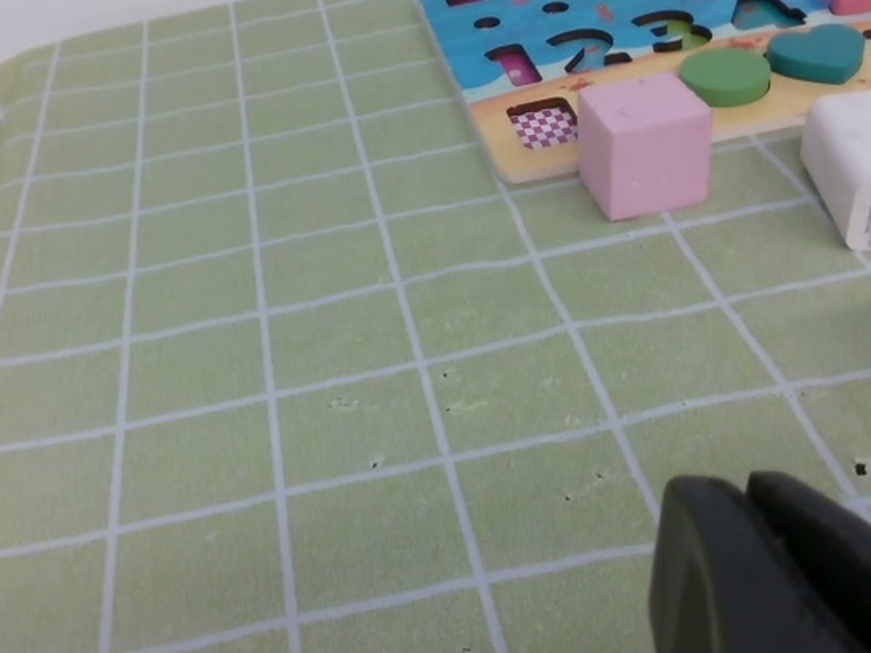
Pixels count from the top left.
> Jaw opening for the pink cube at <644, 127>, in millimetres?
47 millimetres
